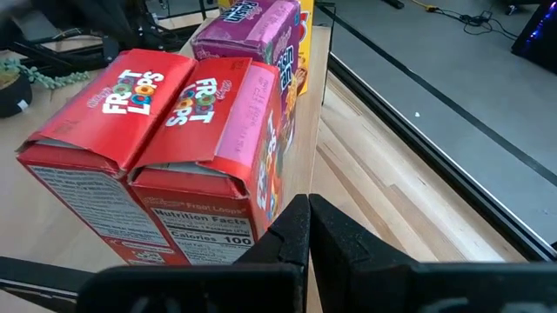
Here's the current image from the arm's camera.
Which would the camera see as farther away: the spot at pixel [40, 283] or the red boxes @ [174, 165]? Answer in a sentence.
Comparing the spot at pixel [40, 283] with the red boxes @ [174, 165], the object at greater depth is the spot at pixel [40, 283].
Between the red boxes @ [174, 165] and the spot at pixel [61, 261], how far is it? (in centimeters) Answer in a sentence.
The estimated distance from the red boxes @ [174, 165] to the spot at pixel [61, 261] is 36.3 cm.
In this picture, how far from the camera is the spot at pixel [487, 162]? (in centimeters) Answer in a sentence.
The spot at pixel [487, 162] lies at roughly 157.0 cm from the camera.
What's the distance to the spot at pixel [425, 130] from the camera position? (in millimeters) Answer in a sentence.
Relative to the camera, the spot at pixel [425, 130] sits at a depth of 1739 mm.
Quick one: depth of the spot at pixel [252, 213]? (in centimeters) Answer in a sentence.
Looking through the camera, the spot at pixel [252, 213] is about 9.5 cm away.
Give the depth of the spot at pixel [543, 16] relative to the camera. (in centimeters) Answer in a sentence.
In camera coordinates, the spot at pixel [543, 16] has a depth of 208.2 cm.
